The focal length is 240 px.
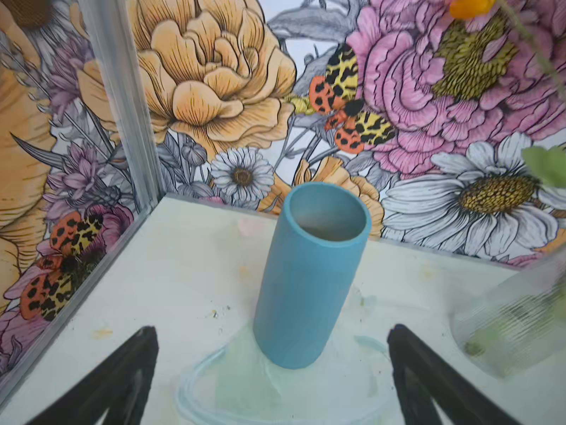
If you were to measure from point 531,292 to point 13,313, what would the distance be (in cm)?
59.6

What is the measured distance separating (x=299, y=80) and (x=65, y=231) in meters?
0.38

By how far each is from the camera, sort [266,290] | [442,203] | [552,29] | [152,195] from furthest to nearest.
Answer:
[152,195] → [442,203] → [552,29] → [266,290]

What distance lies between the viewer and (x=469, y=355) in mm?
352

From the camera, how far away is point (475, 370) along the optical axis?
34.1cm

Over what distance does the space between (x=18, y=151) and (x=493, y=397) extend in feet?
2.04

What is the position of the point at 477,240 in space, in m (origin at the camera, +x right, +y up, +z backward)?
(0.389, -0.052, -0.492)

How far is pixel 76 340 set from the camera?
29.1cm

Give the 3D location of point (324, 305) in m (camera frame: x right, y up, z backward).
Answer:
(0.035, -0.075, -0.210)

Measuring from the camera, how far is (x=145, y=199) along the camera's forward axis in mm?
465

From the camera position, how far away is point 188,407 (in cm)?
26.3

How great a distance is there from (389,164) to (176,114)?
14.77 inches

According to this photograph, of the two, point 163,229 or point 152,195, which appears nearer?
point 163,229

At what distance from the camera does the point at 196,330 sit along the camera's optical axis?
31.8 cm

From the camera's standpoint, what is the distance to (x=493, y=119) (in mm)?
350

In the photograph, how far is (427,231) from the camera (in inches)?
19.36

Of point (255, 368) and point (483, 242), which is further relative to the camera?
point (483, 242)

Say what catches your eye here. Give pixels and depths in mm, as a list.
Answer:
- blue tube [310,280]: 187 mm
